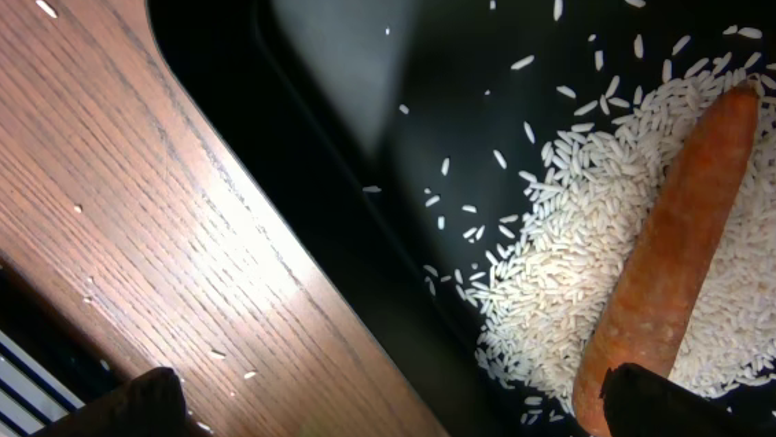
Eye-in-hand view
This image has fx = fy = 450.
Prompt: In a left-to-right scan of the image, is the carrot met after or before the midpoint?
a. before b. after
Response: b

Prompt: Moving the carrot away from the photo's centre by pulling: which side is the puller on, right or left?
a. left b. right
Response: b

